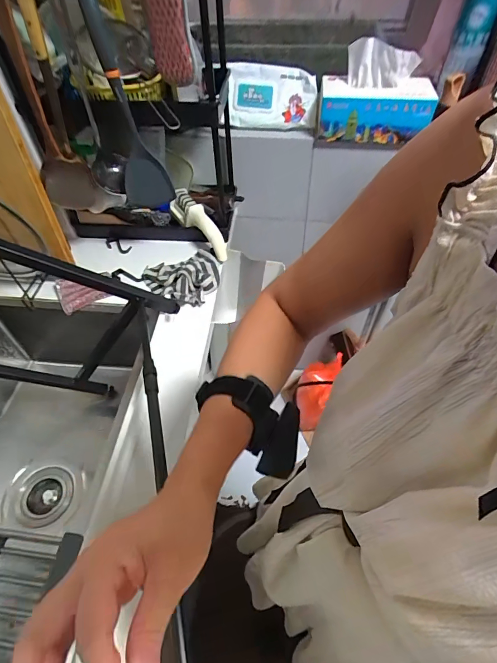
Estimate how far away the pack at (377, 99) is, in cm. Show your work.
Endpoints: (319, 96), (438, 96)
Real span ≈ 25.7 cm
Apparent span = 438 - 319 = 119 px
Focal length ≈ 380 px
Depth = focal length * real span / apparent span = 380 * 25.7 / 119 = 82.1 cm
